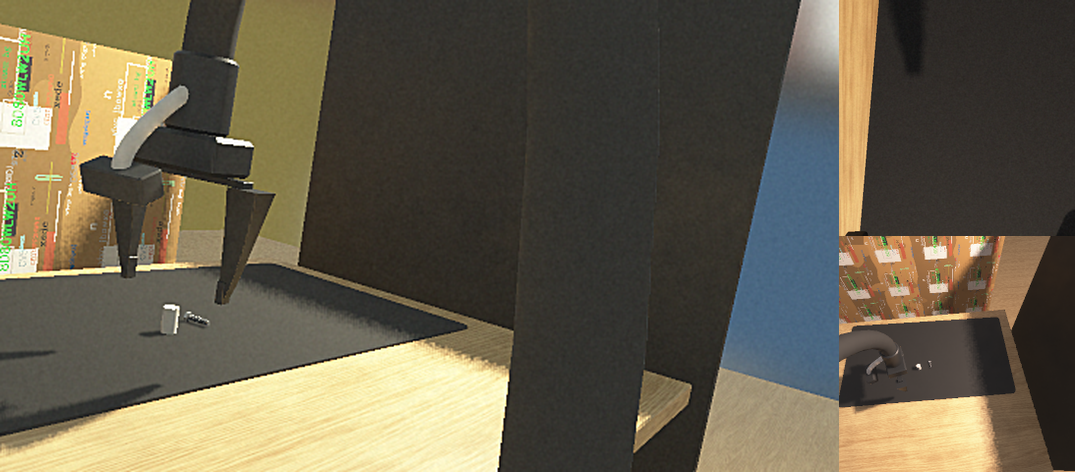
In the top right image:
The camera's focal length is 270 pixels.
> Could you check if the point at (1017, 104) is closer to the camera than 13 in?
Yes
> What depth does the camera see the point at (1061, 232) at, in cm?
Approximately 17.2 cm.
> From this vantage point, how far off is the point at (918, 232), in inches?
It's about 7.2 in away.
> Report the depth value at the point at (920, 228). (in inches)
7.1 in or so.
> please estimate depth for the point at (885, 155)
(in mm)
Somewhere near 167 mm.
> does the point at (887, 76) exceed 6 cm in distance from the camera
Yes
